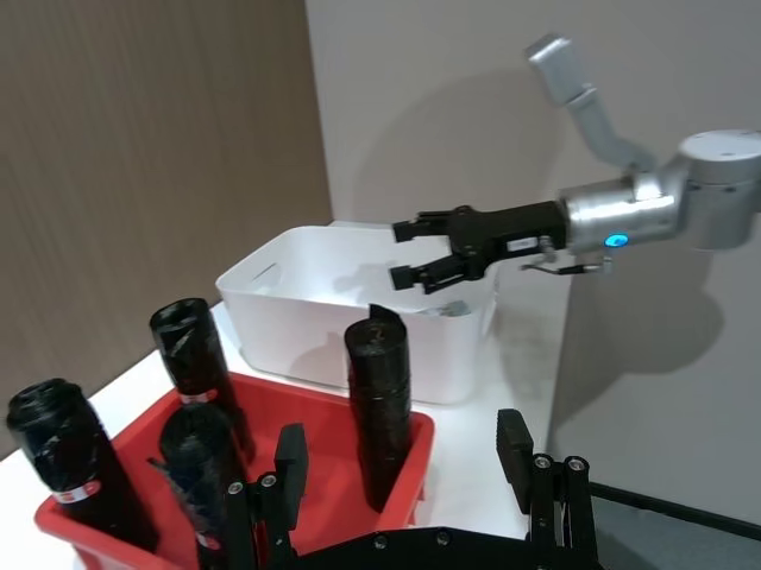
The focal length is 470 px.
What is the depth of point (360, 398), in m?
0.318
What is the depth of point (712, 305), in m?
0.829
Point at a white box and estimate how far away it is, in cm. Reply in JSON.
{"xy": [307, 284], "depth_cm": 68.6}
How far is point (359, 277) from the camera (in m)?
0.670
